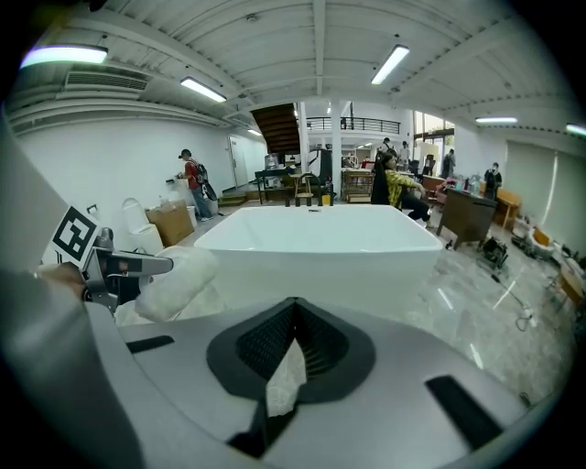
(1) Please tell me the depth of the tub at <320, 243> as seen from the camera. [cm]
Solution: Roughly 122.3 cm.
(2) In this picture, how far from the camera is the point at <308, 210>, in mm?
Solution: Roughly 1164 mm.
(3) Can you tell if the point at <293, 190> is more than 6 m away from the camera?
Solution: No.
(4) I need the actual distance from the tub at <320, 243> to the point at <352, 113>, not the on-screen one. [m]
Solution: roughly 8.356 m
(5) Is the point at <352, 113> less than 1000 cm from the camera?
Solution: Yes.
